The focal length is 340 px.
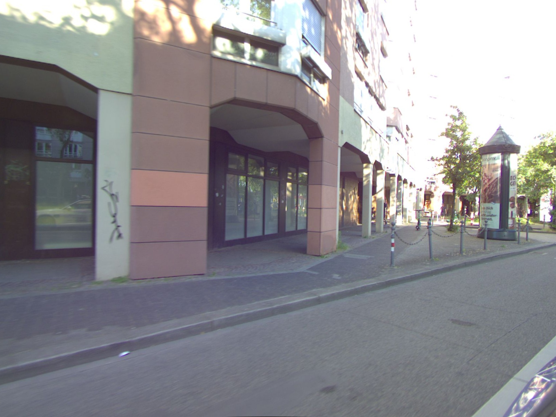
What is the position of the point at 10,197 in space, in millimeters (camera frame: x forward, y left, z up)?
(7249, 5720, 227)

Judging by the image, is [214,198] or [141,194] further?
[214,198]

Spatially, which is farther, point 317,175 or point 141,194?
point 317,175

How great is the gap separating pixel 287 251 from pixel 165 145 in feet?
15.8

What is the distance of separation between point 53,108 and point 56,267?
3464 millimetres

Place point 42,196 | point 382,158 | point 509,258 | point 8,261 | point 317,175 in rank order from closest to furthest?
point 8,261 < point 42,196 < point 317,175 < point 509,258 < point 382,158

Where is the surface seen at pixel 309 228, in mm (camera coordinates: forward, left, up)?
(9264, -828, -518)

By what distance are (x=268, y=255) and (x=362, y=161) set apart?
8.03 metres

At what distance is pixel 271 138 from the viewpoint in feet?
32.4

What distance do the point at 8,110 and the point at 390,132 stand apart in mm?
19649

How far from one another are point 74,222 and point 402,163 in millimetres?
21426

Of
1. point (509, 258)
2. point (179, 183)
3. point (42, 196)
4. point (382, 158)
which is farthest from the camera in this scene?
point (382, 158)

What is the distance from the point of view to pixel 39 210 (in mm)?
7573

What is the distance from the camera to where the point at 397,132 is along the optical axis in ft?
73.9

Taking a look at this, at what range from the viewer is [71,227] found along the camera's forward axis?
7.88 meters

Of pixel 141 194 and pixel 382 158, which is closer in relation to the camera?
pixel 141 194

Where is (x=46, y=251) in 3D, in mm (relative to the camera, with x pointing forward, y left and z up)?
(7593, 5186, -932)

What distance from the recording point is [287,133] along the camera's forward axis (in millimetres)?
9490

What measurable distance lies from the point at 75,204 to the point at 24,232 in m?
1.14

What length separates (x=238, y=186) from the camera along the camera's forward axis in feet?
35.0

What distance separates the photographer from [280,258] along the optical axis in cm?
837

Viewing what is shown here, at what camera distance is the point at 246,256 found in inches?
339

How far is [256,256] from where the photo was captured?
8.70 meters
